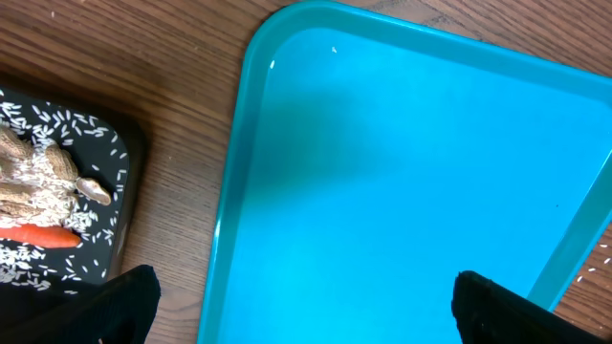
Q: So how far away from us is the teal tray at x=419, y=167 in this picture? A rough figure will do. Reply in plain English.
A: Along the camera's viewing axis, the teal tray is 9 inches out.
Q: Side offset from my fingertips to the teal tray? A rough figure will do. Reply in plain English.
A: The off-center distance of the teal tray from the gripper centerline is 3 inches right.
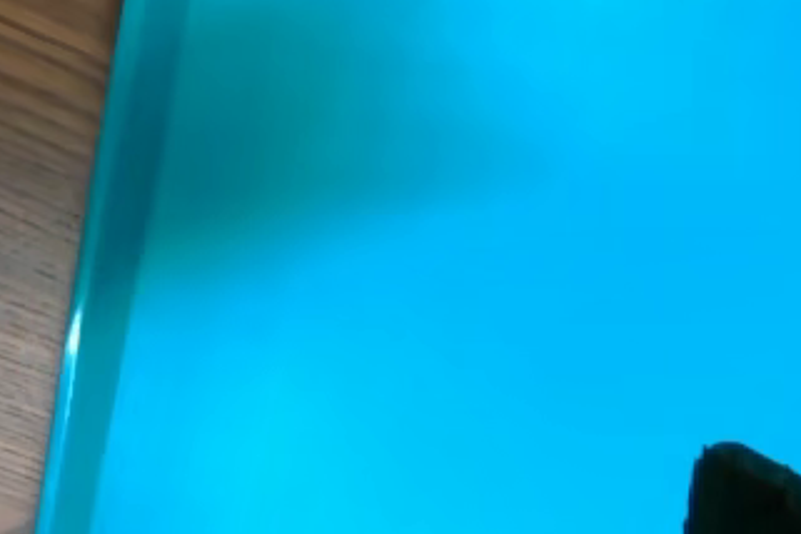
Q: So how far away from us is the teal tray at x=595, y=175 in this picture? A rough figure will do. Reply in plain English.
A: Along the camera's viewing axis, the teal tray is 9 inches out.
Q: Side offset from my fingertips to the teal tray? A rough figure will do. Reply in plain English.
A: The off-center distance of the teal tray from the gripper centerline is 3 inches right.
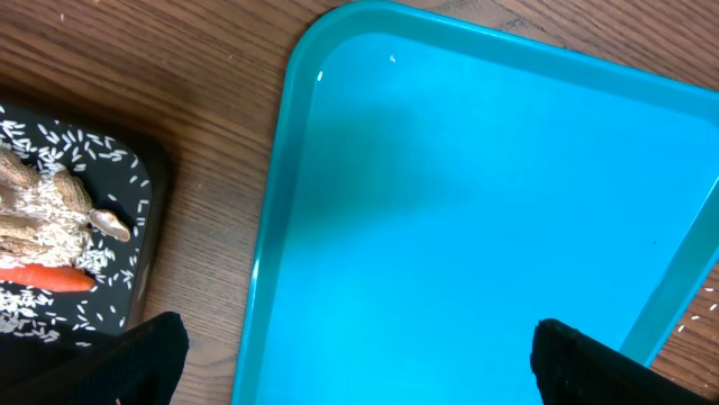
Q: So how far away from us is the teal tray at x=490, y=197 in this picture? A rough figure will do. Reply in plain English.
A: Along the camera's viewing axis, the teal tray is 9 inches out.
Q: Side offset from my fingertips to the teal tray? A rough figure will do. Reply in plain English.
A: The off-center distance of the teal tray from the gripper centerline is 3 inches right.
